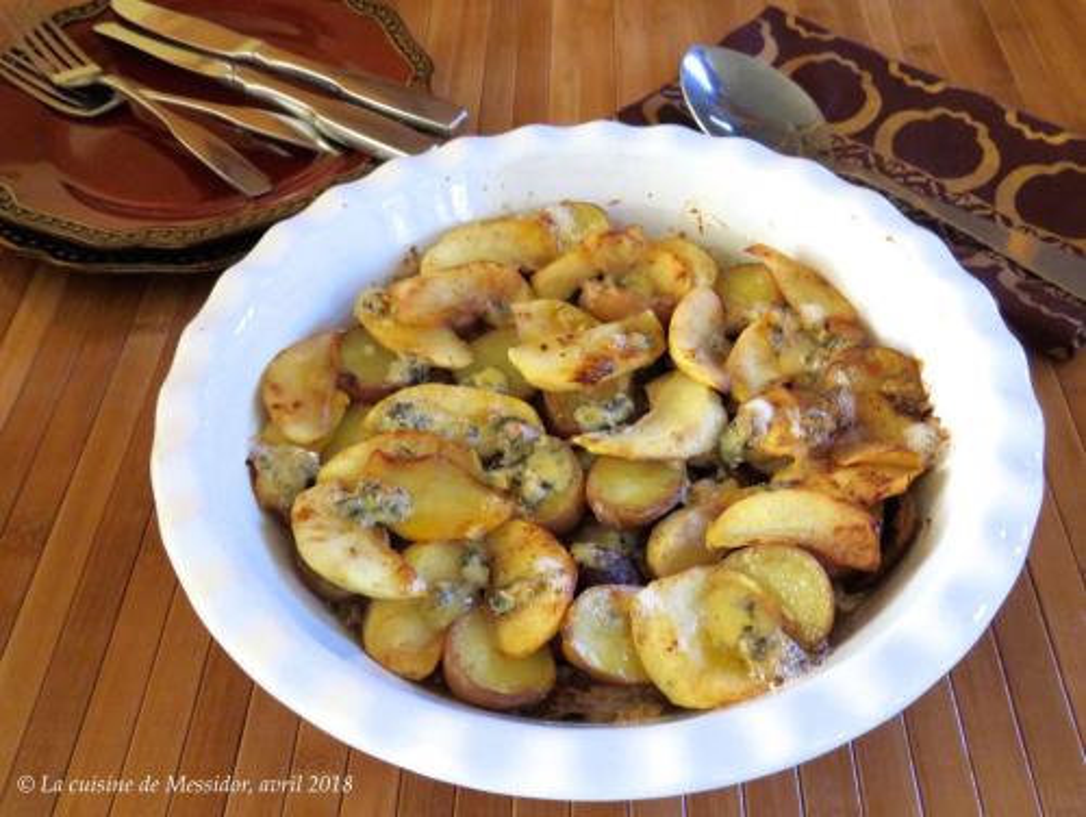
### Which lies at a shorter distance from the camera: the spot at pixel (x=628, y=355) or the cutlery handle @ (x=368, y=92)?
Going with the spot at pixel (x=628, y=355).

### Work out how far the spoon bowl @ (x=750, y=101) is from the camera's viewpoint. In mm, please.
852 mm from the camera.

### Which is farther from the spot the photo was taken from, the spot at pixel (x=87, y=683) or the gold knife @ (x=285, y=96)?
Probably the gold knife @ (x=285, y=96).

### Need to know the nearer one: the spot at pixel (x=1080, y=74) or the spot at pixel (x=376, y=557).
Looks like the spot at pixel (x=376, y=557).

